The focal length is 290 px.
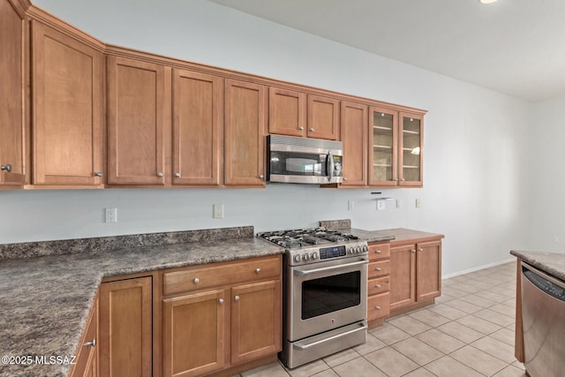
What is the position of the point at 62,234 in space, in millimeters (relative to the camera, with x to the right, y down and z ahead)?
(-1628, 339, 2115)

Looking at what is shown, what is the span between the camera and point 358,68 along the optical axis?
140 inches

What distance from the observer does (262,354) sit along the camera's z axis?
7.24ft

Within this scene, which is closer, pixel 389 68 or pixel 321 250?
pixel 321 250

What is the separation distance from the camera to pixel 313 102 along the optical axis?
9.22ft

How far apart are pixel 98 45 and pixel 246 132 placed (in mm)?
1179

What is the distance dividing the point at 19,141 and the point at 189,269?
117 centimetres

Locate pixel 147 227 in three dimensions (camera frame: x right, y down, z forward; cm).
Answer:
(-113, 33, 240)

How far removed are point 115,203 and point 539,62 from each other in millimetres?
5339

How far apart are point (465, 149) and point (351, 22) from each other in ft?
9.83

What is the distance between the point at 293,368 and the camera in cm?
227

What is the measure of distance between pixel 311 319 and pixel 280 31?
9.24ft

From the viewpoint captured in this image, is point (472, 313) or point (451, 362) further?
point (472, 313)

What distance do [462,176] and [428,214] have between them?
1.01 m

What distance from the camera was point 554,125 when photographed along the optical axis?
533 cm

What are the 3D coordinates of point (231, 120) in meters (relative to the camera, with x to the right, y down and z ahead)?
(-0.43, -0.57, 2.41)

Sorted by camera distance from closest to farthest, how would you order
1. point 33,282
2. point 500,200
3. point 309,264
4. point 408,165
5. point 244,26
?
point 33,282
point 309,264
point 244,26
point 408,165
point 500,200

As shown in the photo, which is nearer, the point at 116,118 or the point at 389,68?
the point at 116,118

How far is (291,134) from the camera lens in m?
2.69

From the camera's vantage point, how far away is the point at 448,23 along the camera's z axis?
2.93m

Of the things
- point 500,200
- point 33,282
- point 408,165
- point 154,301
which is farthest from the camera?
point 500,200

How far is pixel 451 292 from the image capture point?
3.90 metres

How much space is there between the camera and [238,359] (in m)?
2.12
